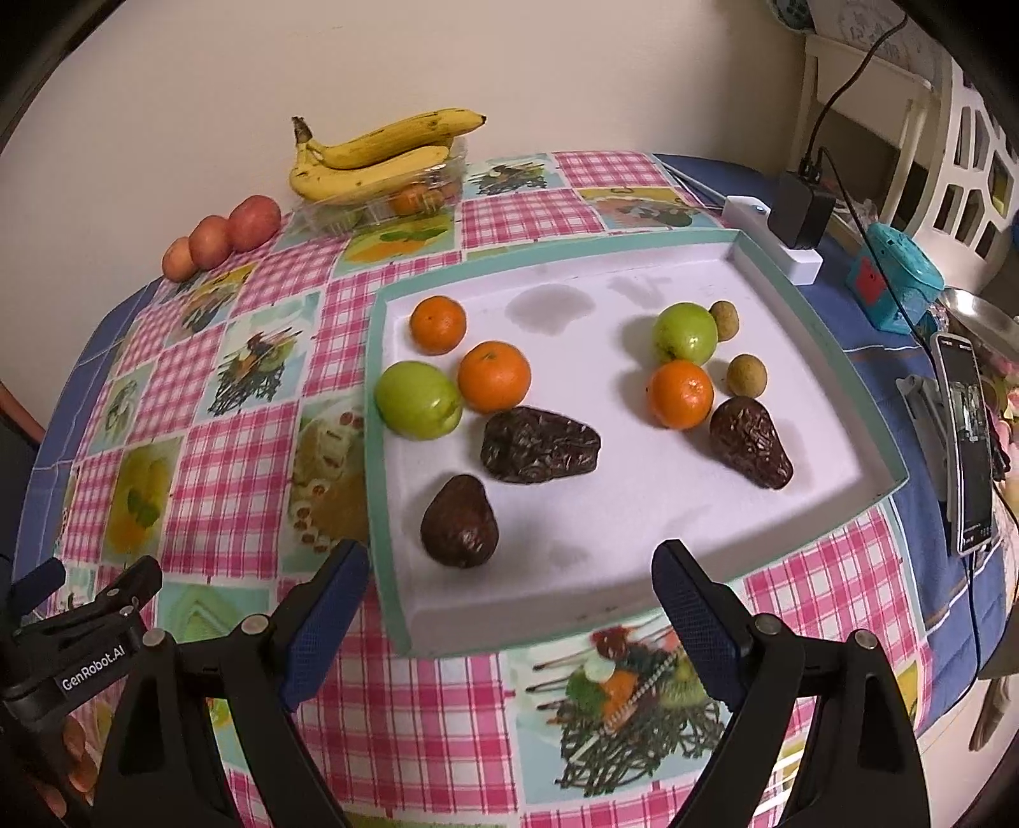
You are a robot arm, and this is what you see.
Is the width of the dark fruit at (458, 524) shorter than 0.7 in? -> no
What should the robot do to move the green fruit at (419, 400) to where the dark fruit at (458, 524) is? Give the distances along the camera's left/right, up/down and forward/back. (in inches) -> 0.9 in to the right, 2.2 in down, 1.2 in back
